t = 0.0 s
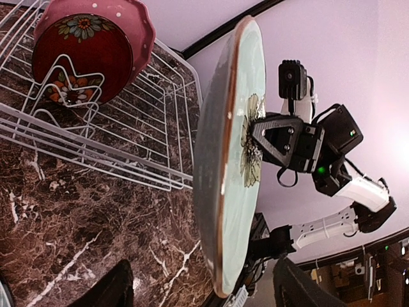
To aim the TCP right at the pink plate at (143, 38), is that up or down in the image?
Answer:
up
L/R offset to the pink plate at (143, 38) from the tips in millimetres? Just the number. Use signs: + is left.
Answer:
94
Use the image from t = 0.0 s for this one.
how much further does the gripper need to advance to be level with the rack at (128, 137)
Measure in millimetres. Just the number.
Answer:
333
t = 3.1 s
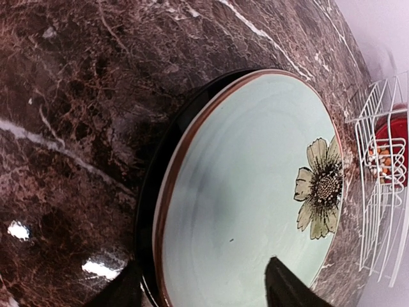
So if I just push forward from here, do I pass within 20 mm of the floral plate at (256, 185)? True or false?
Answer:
False.
